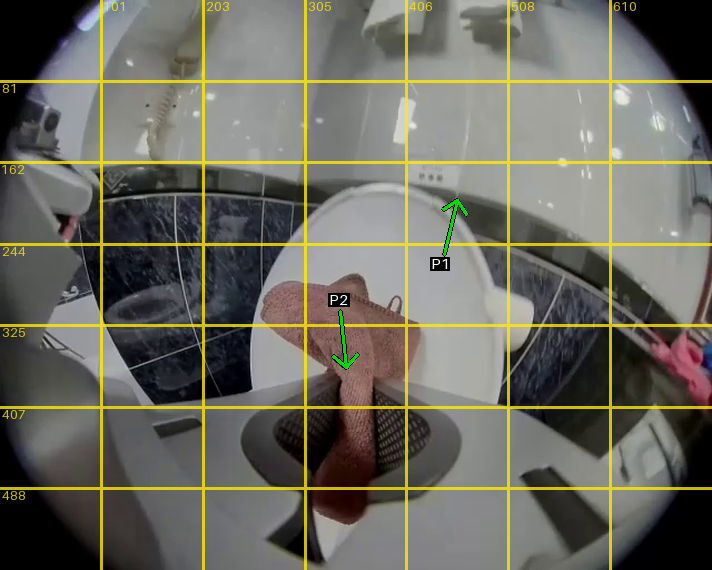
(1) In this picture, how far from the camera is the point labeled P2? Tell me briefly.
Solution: Around 3.7 in.
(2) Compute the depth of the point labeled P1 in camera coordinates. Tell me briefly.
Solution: About 9.8 in from the camera.
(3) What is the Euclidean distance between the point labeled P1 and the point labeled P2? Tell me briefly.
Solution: Roughly 12.3 in.
